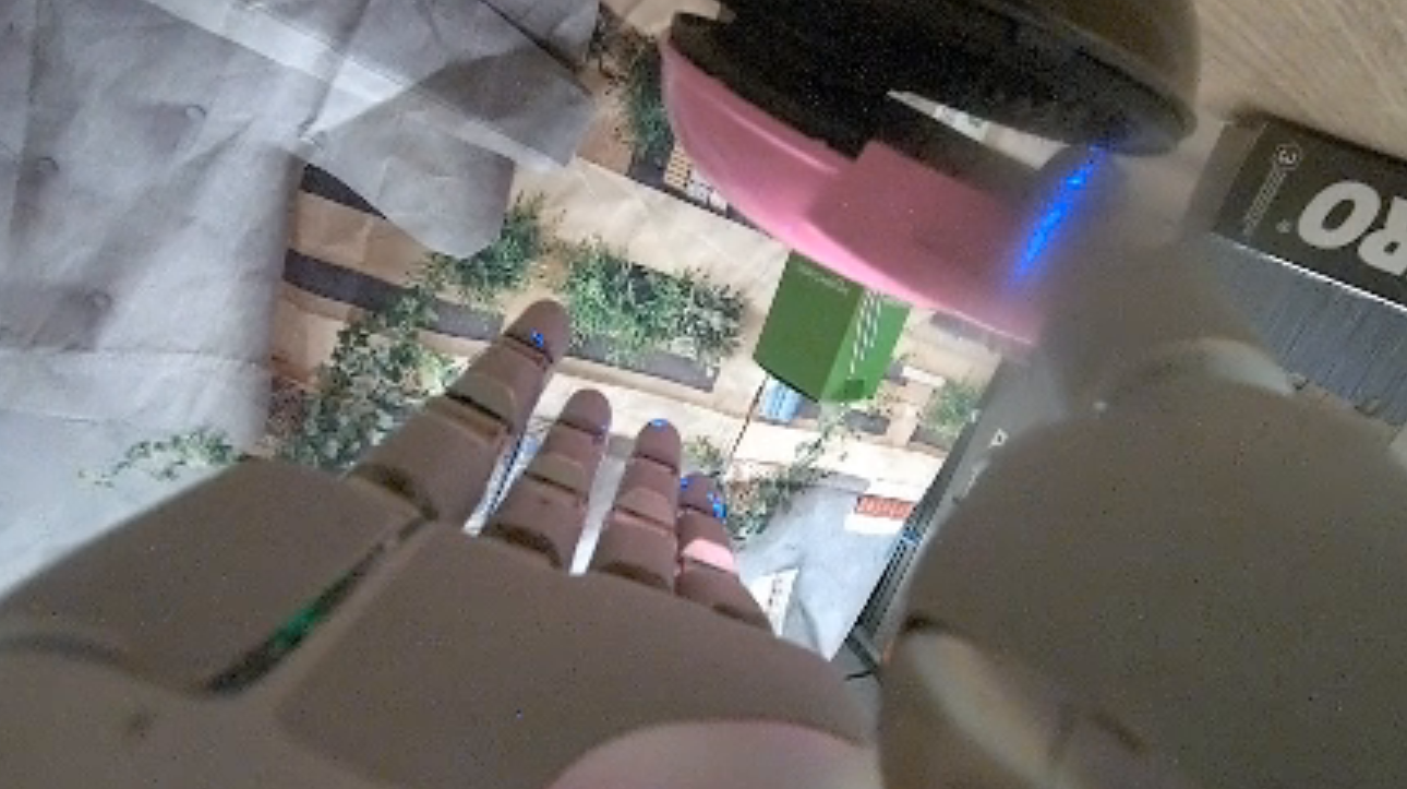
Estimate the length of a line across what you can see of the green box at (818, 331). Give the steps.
Actual size ≈ 8.6 cm
Edge pixels: (769, 309), (888, 364)
Size in pixels = √((888 − 769)² + (364 − 309)²) = 131 px
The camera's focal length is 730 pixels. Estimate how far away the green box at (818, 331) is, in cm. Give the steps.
Distance = focal length × actual size / size in pixels = 730 × 8.6 / 131 = 47.9 cm
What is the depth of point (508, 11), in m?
0.635
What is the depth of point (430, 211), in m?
0.659
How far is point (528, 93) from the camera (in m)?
0.659
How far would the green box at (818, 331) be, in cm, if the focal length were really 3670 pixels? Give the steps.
Distance = focal length × actual size / size in pixels = 3670 × 8.6 / 131 = 240.9 cm
